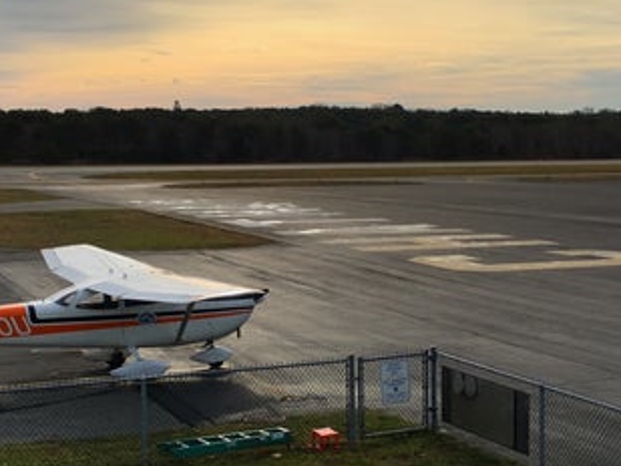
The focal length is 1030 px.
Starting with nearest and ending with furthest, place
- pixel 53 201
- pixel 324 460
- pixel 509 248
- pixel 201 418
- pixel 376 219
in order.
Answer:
pixel 324 460 < pixel 201 418 < pixel 509 248 < pixel 376 219 < pixel 53 201

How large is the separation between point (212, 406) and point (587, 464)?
6.39 metres

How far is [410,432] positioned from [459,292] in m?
14.7

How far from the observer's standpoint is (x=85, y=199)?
7233 centimetres

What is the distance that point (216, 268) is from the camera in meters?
35.4

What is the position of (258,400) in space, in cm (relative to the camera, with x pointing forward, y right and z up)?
(1739, -88, -284)

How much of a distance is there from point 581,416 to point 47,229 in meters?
37.3

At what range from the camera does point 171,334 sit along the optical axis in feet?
62.7

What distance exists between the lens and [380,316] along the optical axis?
25531 millimetres

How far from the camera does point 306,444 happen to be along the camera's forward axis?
14494 mm

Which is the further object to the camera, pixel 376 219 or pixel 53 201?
pixel 53 201

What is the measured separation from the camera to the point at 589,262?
3608 cm

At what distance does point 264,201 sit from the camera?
232ft

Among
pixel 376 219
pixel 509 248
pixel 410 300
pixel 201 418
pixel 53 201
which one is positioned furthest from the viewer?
pixel 53 201

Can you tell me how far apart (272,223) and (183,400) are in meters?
35.6

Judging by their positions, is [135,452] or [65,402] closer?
[135,452]

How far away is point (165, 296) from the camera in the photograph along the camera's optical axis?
17.7m

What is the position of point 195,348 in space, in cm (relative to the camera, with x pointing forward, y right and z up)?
(2165, -240, -243)

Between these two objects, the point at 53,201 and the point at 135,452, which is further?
the point at 53,201

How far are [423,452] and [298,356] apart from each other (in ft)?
23.5

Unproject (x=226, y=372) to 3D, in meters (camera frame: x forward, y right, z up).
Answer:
(13.56, -1.11, -1.84)

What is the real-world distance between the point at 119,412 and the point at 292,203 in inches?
2036

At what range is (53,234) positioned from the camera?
155 ft
